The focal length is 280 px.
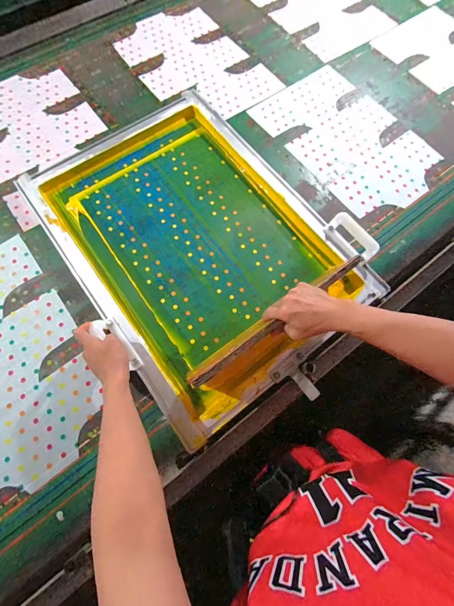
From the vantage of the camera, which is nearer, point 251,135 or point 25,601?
point 25,601

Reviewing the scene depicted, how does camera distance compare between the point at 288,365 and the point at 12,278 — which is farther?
the point at 12,278

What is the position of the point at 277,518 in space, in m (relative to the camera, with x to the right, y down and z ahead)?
(0.072, 0.305, 0.399)

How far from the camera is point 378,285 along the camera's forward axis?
24.02 inches

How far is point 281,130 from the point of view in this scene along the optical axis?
2.587 feet

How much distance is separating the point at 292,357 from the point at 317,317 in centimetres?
14.4

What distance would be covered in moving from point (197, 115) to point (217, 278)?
48.6 centimetres

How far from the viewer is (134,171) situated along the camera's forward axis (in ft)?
2.415

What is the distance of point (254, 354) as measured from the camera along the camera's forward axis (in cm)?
56.6

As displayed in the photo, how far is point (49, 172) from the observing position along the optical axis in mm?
715

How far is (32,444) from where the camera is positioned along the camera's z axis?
20.91 inches

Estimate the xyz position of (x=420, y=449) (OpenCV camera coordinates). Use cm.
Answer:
(64.1, 48.6, 93.5)

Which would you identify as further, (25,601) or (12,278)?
(12,278)

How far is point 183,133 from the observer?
0.783 meters

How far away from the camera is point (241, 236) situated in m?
0.675

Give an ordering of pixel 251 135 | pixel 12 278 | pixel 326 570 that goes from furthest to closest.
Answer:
pixel 251 135 > pixel 12 278 > pixel 326 570

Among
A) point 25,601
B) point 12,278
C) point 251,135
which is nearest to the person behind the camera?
point 25,601

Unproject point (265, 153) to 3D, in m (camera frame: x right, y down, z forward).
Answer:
(0.104, -0.399, 0.753)

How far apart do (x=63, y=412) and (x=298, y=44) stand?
124.5 centimetres

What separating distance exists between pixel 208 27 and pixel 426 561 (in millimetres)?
1326

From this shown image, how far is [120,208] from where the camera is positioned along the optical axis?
2.290 feet

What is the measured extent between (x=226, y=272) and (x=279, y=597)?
519 millimetres

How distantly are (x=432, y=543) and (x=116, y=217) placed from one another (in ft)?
2.479
